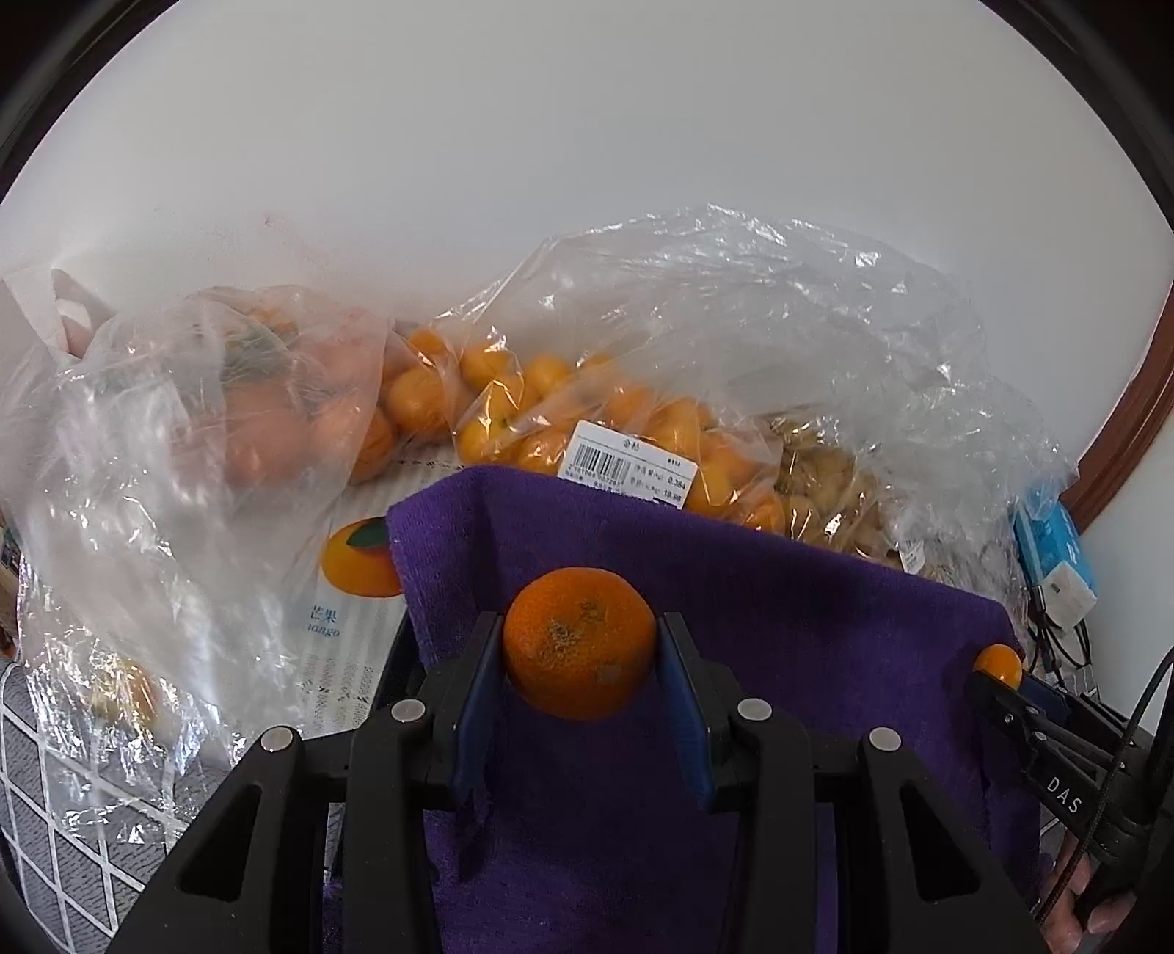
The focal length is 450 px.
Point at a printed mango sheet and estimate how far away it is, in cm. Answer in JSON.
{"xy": [353, 588], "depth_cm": 16.2}
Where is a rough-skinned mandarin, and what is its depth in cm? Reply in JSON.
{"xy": [580, 643], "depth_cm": 10.0}
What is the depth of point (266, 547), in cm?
12.5
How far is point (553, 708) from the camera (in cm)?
10.1
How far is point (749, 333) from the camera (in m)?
0.209
